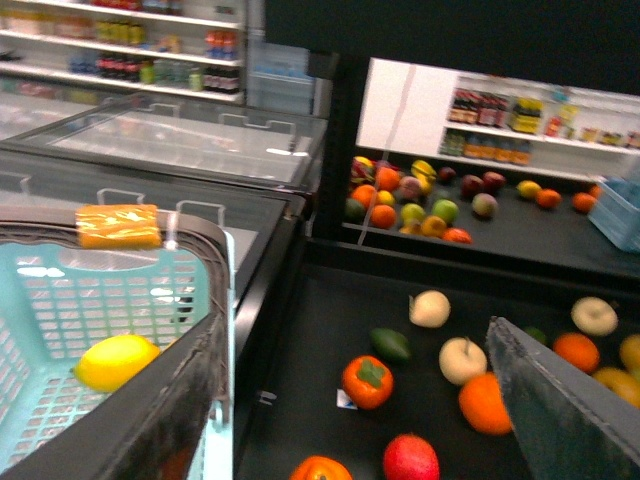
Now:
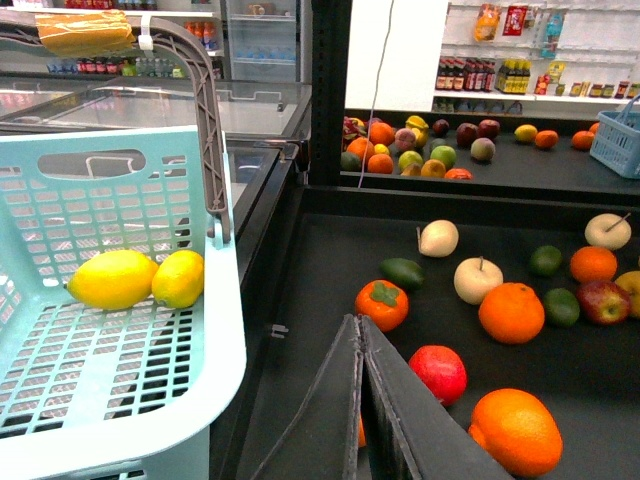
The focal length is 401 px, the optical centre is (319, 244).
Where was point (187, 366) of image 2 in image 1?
hidden
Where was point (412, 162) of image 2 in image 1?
[413, 218]
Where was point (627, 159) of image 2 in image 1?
[622, 232]
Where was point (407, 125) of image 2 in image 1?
[413, 169]
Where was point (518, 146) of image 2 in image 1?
[520, 202]
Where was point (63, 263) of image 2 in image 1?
[71, 339]
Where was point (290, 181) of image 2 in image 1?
[293, 239]
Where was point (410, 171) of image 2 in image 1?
[410, 228]
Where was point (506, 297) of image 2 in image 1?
[486, 389]
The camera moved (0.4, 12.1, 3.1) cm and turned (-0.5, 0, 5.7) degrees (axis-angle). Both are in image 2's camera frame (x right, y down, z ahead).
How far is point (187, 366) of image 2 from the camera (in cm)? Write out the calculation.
In image 1: hidden, so can't triangulate
Depth by eye ≈ 38.7 cm
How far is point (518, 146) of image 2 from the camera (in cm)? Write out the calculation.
In image 1: (520, 202)
Lens distortion: small
Without the rotation = (520, 202) rotated by (0.5, 0, -5.7) degrees = (515, 179)
Disparity in y = 179 − 146 = 33 px
Pixels from centre = 179 − 244 = -65 px
Depth = (focal length × move down − pixels from centre × move ahead) ÷ disparity = (401 × 12.1 − (-65) × 3.1) ÷ 33 = (4852.1 − (-201.5)) ÷ 33 = 5053.6 ÷ 33 = 153.1 cm
